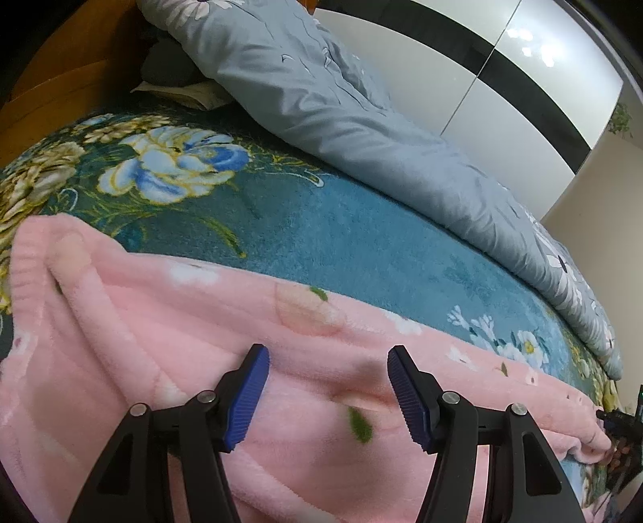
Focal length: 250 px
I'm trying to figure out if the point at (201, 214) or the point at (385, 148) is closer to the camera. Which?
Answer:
The point at (201, 214) is closest.
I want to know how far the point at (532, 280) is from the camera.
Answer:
Close to 354 millimeters.
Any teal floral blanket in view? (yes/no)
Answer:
yes
